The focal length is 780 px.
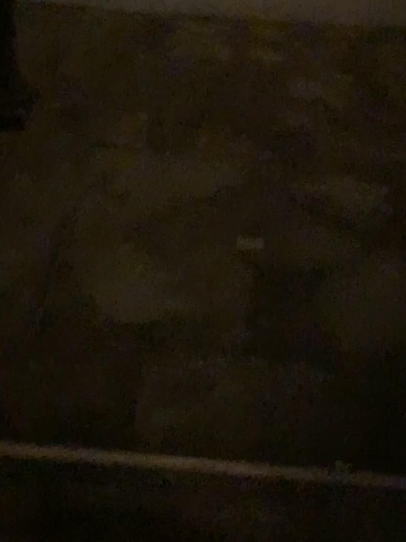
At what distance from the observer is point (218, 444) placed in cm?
282

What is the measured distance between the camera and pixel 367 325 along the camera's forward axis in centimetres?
359

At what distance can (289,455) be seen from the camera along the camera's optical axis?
9.02 feet

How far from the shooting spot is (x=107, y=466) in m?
2.47

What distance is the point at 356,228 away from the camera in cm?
428

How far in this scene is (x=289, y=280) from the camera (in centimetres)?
384

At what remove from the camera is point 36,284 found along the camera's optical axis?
3.67 meters

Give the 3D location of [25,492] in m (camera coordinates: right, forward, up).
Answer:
(-0.51, 2.24, -0.64)

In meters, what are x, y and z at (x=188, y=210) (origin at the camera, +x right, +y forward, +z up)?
(-0.08, 4.34, 0.34)

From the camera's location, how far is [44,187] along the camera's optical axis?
443 centimetres

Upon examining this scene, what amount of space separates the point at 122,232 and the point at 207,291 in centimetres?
66

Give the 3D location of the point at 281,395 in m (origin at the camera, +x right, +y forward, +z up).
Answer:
(0.31, 3.14, -0.50)

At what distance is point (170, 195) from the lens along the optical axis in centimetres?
446
